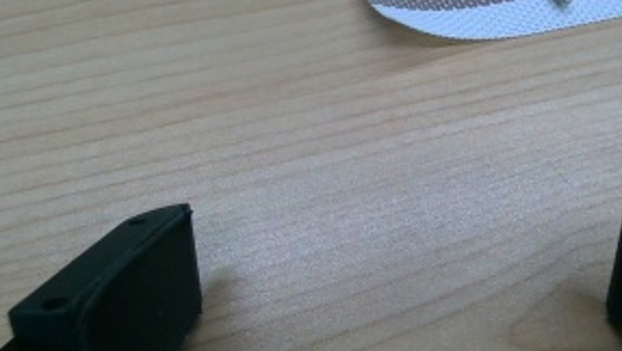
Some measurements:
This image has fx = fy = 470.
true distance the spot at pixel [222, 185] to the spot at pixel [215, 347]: 38 mm
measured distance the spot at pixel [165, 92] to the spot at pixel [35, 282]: 57 mm
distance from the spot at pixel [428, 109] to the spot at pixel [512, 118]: 22 mm
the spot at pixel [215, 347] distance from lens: 98 mm
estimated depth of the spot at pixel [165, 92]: 133 mm
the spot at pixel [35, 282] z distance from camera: 109 mm
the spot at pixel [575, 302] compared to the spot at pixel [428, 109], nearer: the spot at pixel [575, 302]
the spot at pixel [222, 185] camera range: 117 mm
